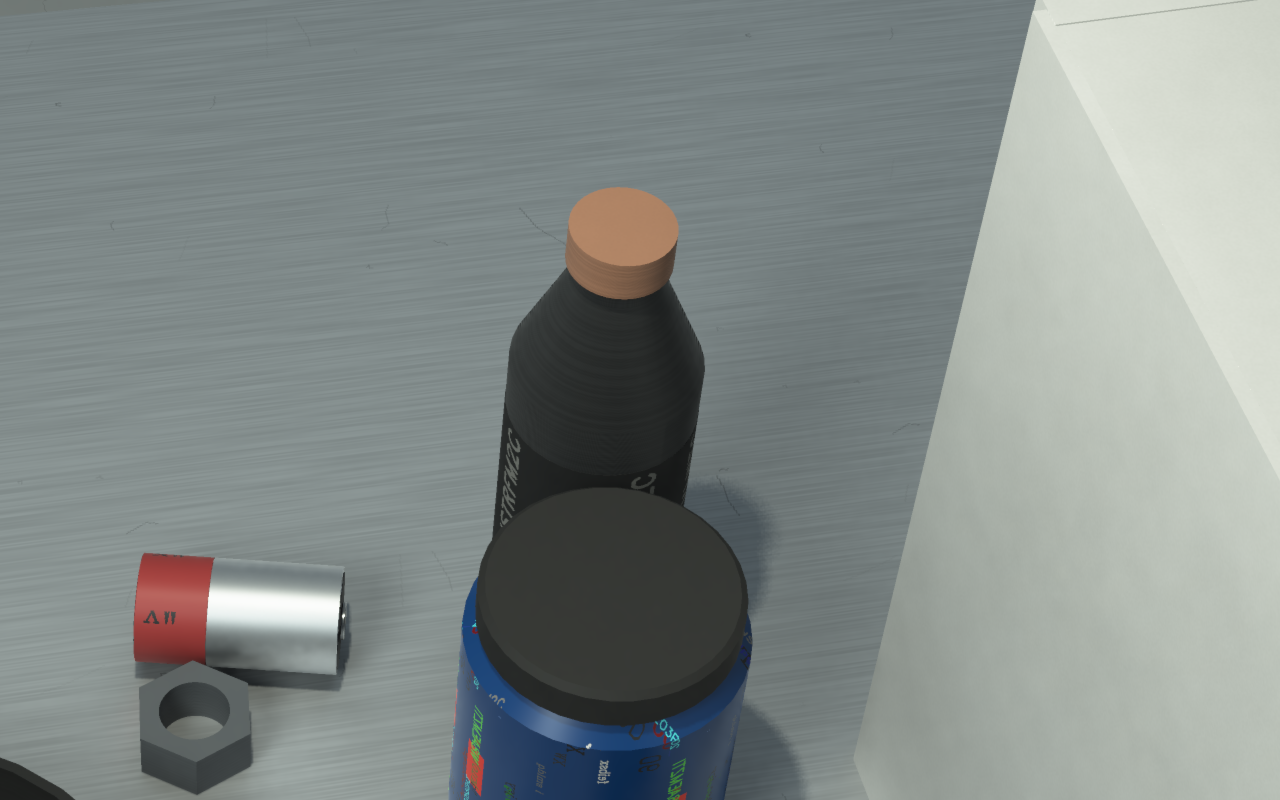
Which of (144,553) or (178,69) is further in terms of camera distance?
(178,69)

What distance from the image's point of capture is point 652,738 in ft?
2.872

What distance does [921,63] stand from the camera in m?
1.201

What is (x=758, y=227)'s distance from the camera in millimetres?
1137

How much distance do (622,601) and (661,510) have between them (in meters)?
0.035

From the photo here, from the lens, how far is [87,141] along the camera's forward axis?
3.724 ft

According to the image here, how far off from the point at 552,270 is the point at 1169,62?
392 mm

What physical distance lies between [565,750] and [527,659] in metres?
0.029

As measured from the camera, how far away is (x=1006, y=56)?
1208mm

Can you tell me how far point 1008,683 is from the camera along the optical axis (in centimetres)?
84.7

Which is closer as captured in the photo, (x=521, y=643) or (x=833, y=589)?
(x=521, y=643)

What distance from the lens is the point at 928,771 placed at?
0.921 metres

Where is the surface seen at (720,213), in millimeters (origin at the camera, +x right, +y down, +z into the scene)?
(28, -65, 1140)

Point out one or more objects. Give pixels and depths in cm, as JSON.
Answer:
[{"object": "jar", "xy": [601, 655], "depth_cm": 86.9}]

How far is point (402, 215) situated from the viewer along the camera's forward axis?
1.125 metres

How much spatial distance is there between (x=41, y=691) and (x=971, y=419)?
12.19 inches

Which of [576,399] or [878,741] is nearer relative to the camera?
[576,399]

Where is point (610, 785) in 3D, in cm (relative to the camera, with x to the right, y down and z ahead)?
(-0.8, 10.5, 88.6)
